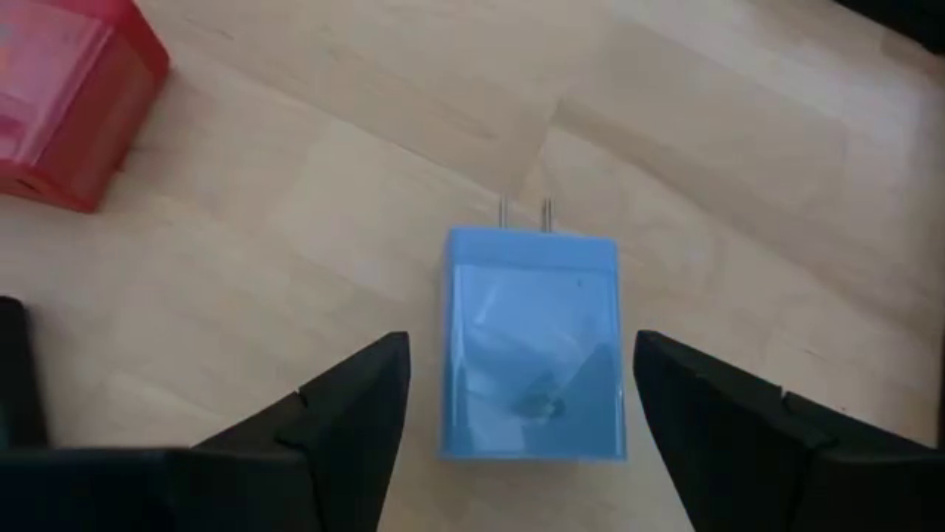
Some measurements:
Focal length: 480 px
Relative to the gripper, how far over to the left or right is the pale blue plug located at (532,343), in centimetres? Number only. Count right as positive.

+0.3

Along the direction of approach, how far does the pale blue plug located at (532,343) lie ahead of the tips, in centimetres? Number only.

0.6

